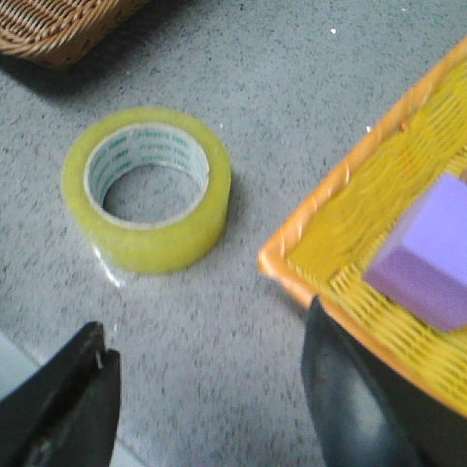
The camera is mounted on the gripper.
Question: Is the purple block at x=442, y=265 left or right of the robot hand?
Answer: right

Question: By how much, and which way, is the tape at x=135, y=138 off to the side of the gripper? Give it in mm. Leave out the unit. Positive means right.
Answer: -49

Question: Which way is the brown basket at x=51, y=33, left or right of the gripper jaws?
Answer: left

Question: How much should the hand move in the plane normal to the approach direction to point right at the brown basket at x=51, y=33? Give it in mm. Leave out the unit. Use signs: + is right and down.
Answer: -110, -76

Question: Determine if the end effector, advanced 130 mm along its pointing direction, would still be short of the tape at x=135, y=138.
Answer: yes

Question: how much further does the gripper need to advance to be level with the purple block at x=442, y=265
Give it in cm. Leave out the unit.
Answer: 13.3

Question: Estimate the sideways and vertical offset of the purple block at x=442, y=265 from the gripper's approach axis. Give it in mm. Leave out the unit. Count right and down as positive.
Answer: 124, 39

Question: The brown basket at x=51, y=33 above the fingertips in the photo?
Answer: yes

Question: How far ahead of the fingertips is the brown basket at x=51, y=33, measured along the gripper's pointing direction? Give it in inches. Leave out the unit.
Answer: 10.6

